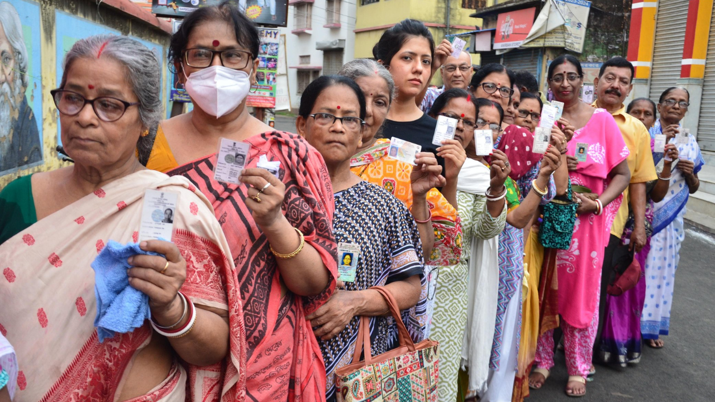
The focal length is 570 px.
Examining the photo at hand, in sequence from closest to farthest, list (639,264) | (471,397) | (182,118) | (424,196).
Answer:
(182,118), (424,196), (471,397), (639,264)

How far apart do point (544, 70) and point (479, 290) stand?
16575 millimetres

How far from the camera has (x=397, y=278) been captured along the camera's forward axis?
2.41m

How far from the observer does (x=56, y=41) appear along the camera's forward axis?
4.89 metres

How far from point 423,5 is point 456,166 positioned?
83.3 ft

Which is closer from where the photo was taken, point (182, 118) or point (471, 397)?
point (182, 118)

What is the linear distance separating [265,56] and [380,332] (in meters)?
7.18

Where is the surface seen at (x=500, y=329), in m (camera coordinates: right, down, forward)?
(0.95, 0.85, 3.79)

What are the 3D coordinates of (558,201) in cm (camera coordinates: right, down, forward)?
(144, 0, 407)

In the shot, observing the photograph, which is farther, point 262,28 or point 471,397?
point 262,28

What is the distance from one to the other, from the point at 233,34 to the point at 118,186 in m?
0.77

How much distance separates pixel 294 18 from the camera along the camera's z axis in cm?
3697

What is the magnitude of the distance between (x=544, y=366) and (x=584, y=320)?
19.8 inches

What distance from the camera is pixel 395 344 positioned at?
96.3 inches

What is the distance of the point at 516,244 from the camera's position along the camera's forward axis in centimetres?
376

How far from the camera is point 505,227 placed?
3709mm

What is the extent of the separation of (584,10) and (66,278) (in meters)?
18.7

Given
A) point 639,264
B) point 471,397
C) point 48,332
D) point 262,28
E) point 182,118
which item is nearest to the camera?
point 48,332

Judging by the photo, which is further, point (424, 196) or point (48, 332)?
point (424, 196)

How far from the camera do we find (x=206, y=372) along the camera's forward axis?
1641 millimetres

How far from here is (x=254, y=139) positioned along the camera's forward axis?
6.17ft

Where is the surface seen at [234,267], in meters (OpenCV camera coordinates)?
(-0.34, 0.18, 1.60)

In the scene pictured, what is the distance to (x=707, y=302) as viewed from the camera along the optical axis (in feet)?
20.1
